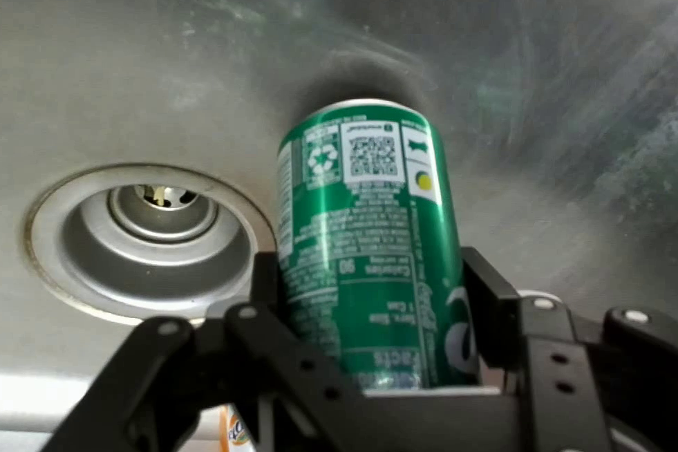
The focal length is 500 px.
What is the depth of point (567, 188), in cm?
20.2
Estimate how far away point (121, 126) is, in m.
0.184
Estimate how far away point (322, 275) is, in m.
0.138
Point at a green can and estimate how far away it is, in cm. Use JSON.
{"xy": [371, 236], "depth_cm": 13.6}
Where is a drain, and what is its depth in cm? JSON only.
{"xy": [157, 242], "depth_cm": 28.3}
